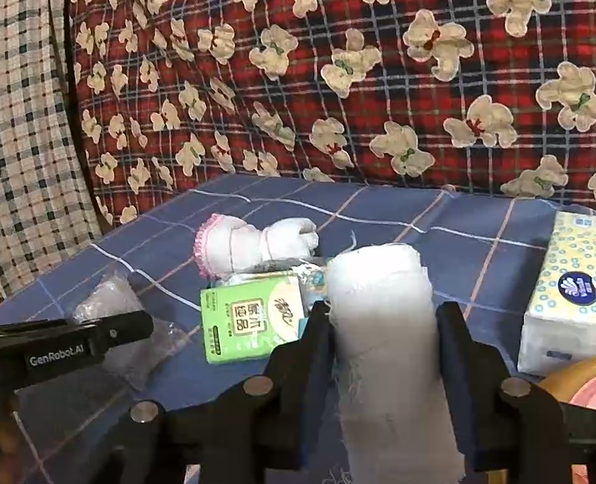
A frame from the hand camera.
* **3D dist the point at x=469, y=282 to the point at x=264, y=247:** 6.3 inches
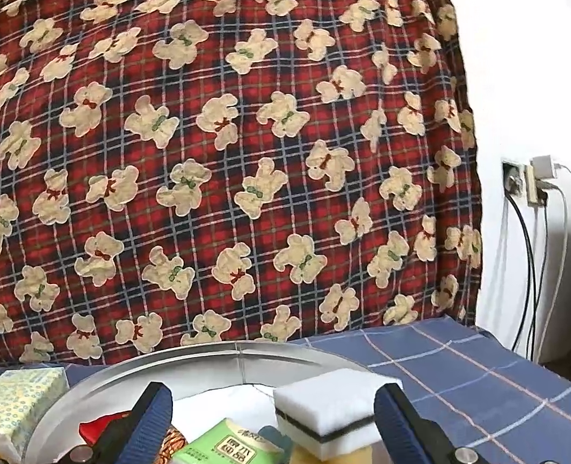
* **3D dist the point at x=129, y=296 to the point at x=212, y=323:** 4.9 inches
